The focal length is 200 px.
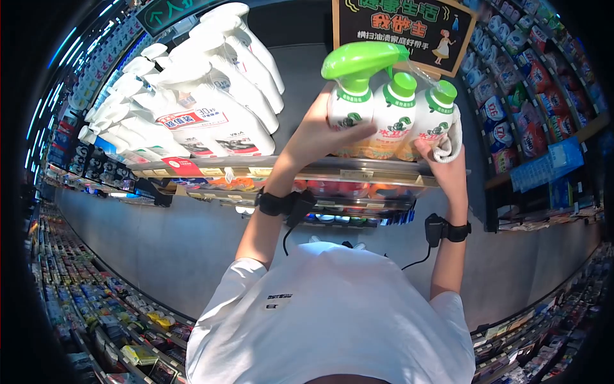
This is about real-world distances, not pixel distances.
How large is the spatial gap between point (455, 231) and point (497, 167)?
1.709m

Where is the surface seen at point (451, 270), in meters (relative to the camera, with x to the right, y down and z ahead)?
(0.280, 0.157, 0.330)

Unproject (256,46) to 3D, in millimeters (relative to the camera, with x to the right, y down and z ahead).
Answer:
(-115, -270, 265)

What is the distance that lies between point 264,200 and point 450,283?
1.366 ft

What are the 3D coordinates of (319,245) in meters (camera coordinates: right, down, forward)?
(-0.002, 0.135, 0.530)

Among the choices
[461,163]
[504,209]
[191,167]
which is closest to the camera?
[461,163]

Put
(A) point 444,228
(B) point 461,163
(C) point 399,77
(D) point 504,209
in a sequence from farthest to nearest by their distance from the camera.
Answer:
(D) point 504,209 > (A) point 444,228 > (B) point 461,163 > (C) point 399,77

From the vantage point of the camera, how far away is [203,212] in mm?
1682

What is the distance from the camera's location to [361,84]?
0.640 ft

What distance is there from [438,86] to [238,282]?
0.400 metres

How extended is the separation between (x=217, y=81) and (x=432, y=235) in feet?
1.520

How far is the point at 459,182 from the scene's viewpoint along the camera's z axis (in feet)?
0.898

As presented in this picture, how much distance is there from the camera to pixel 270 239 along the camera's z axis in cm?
34.6

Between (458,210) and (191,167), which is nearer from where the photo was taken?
(458,210)

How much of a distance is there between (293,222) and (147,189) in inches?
75.16

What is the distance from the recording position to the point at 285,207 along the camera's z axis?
0.320 meters

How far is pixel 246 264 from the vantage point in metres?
0.323

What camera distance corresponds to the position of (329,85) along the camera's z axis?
0.252m

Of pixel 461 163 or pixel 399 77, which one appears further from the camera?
pixel 461 163

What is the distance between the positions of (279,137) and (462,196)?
378mm

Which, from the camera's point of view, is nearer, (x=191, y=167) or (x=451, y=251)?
(x=451, y=251)

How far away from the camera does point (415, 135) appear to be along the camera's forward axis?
0.861 ft

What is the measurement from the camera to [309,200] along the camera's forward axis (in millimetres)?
324
